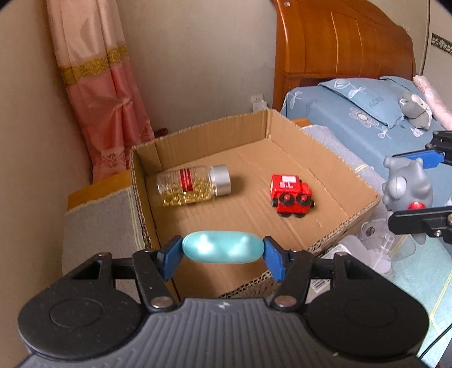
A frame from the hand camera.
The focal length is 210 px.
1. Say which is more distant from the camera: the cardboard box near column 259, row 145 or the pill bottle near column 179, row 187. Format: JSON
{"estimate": "cardboard box"}
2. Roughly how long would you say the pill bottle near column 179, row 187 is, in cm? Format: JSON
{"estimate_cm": 9.1}
